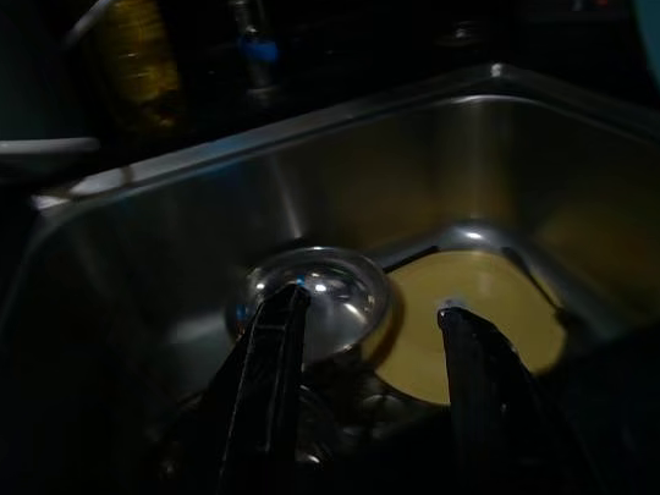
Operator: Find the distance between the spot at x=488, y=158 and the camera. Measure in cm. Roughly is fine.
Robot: 55 cm.
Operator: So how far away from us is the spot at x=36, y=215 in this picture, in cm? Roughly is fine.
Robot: 45 cm.
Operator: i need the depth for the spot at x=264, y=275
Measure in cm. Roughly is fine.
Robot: 53 cm.
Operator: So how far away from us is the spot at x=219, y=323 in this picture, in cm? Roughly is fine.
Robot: 55 cm.
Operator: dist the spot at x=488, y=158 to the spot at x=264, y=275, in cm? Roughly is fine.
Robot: 28 cm.
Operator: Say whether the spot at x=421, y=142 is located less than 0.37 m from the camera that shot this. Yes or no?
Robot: No.
